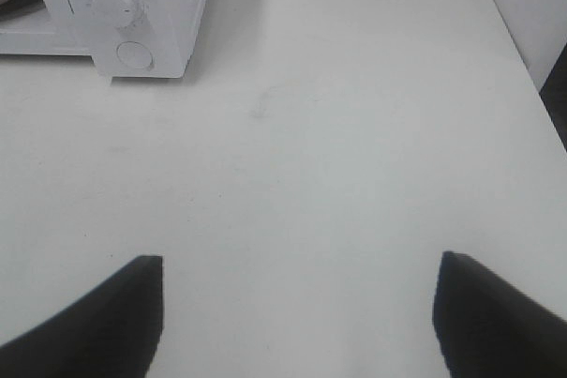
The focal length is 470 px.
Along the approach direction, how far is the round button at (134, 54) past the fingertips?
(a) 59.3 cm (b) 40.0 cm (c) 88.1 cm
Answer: b
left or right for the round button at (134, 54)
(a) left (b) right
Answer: a
